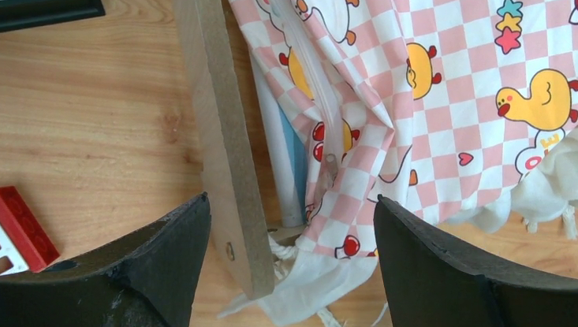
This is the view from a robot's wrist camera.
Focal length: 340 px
Which is more close to camera, the spot at pixel column 556, row 176 or the spot at pixel column 406, row 298?
Answer: That's the spot at pixel column 406, row 298.
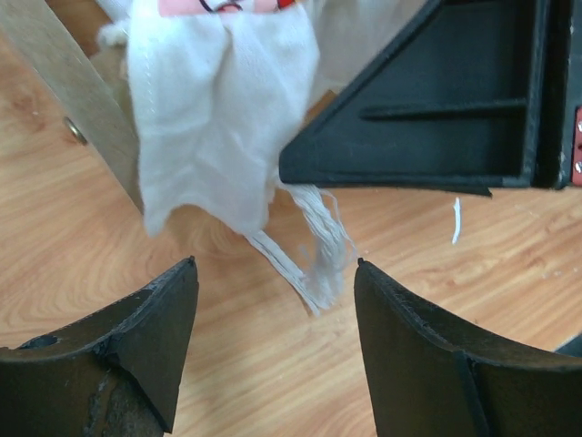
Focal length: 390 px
Which is more close to camera, the spot at pixel column 556, row 39 or the spot at pixel column 80, row 419?
Answer: That's the spot at pixel column 80, row 419.
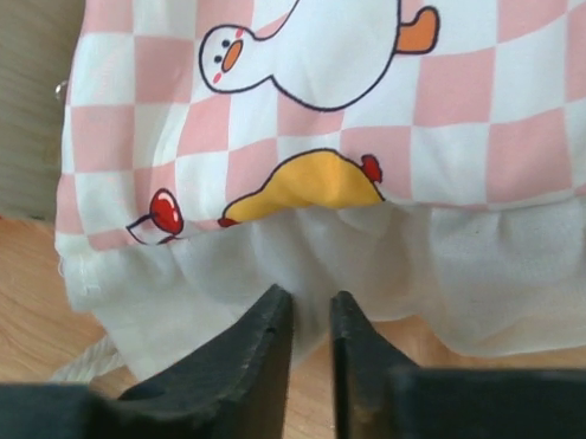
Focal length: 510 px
Which is more close to camera, the spot at pixel column 424, row 31 or the spot at pixel column 30, row 270?
Answer: That's the spot at pixel column 424, row 31.
